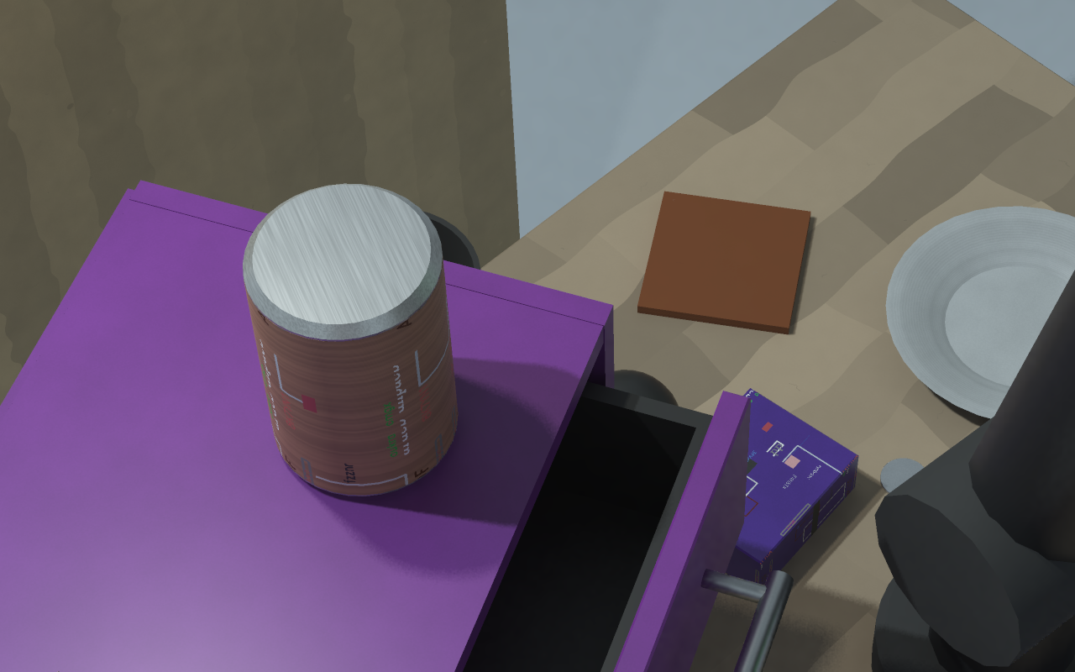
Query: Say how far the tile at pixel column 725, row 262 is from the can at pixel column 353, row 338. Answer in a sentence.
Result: The estimated distance from the can at pixel column 353, row 338 to the tile at pixel column 725, row 262 is 0.47 metres.
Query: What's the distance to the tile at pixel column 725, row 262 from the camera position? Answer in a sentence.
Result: Relative to the camera, the tile at pixel column 725, row 262 sits at a depth of 1.39 metres.
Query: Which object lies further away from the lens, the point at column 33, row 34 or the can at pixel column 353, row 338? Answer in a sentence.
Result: Checking the point at column 33, row 34 against the can at pixel column 353, row 338, the farther from the camera turns out to be the point at column 33, row 34.
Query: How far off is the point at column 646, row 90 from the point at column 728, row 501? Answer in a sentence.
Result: Going straight from the point at column 728, row 501 to the point at column 646, row 90 covers 1.46 metres.
